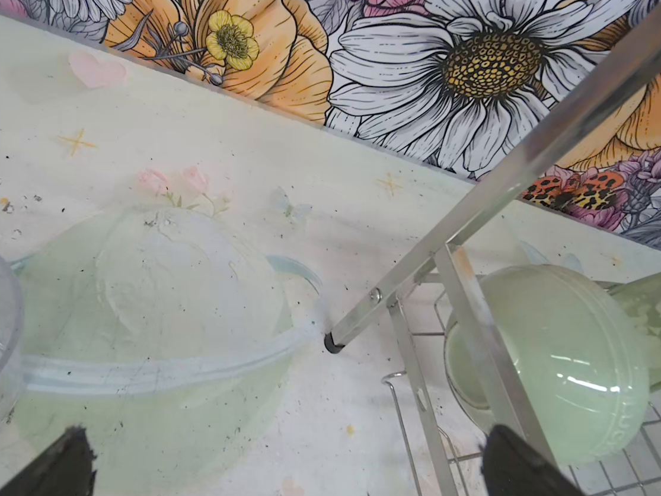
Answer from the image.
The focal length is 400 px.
> What's the distance from my viewpoint to the spot at pixel (427, 102)?
A: 15.8 centimetres B: 49.1 centimetres C: 27.9 centimetres
B
> Report the depth value at the spot at pixel (645, 94).
A: 106.2 centimetres B: 50.2 centimetres
B
> How far apart are the spot at pixel (374, 124) and the spot at pixel (22, 415) in real space, point to point?
A: 20.3 centimetres B: 44.5 centimetres
B
> From the camera's point of view, is the spot at pixel (22, 415) or the spot at pixel (374, 124) farther away?
A: the spot at pixel (374, 124) B: the spot at pixel (22, 415)
A
> how far away is the spot at pixel (130, 215) from the camera in this shot
A: 30.5 centimetres B: 20.3 centimetres
A
> Need depth of the spot at pixel (612, 157) from the camera.
A: 41.3 centimetres B: 58.0 centimetres
B
> Estimate the camera's range to the spot at pixel (276, 123).
A: 71.8 centimetres B: 44.2 centimetres C: 27.2 centimetres D: 16.8 centimetres
B
